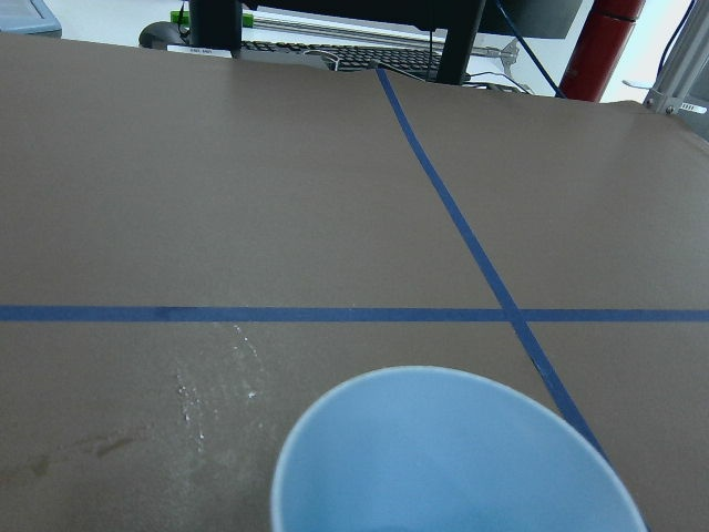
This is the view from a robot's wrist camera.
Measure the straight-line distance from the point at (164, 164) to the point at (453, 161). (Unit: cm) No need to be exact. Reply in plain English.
The vector from the point at (164, 164) to the point at (453, 161) has a length of 24cm.
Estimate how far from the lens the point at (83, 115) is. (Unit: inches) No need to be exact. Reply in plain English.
The camera is separated from the point at (83, 115) by 15in.
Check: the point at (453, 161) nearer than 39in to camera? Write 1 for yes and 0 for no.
1
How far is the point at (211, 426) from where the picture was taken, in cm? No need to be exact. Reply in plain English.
Looking through the camera, the point at (211, 426) is about 20cm away.
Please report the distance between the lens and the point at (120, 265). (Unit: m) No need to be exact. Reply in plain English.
The z-distance from the camera to the point at (120, 265) is 0.27m.
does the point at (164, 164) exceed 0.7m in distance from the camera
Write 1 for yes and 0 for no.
0
